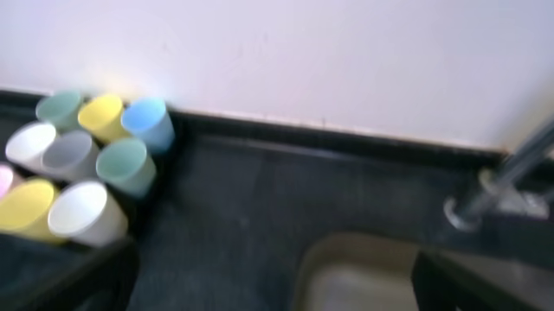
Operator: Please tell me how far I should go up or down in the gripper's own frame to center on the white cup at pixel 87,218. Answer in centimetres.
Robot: down by 18.0 cm
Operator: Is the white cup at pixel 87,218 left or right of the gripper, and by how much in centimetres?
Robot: left by 26.2 cm
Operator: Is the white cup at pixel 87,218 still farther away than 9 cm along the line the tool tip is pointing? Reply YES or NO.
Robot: YES
